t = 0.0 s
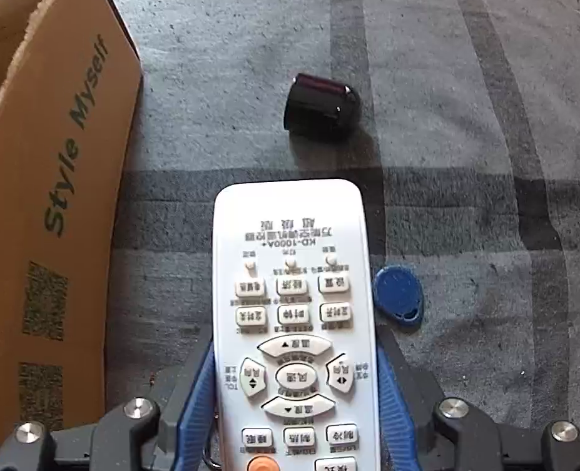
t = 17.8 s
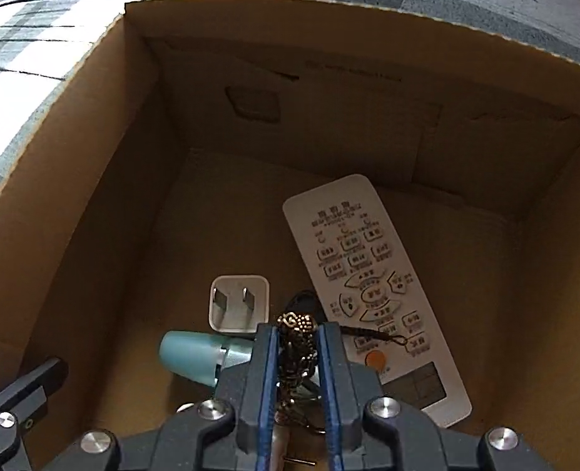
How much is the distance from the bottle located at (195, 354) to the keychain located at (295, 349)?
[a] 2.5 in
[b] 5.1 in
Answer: a
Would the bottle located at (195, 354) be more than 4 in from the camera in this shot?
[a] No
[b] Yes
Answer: b
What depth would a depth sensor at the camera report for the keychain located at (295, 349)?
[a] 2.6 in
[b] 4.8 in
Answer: b
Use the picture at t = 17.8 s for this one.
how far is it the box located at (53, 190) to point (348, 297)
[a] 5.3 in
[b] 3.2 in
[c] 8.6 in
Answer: a
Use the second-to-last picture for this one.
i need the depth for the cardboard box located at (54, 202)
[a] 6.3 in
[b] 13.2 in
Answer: a
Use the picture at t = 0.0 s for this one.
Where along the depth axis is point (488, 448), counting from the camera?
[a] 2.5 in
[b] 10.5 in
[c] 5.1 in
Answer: a
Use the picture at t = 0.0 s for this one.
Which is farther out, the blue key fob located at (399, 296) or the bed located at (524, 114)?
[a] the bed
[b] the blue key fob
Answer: a
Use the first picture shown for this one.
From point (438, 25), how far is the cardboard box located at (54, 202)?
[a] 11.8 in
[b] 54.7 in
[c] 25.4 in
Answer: a
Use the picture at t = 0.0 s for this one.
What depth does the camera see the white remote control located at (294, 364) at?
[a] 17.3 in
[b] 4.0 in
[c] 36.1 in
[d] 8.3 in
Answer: b
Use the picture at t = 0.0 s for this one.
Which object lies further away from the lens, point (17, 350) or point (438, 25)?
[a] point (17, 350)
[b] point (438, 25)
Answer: b
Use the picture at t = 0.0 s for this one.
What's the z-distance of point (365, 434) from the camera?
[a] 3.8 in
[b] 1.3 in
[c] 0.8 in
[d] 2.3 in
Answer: a
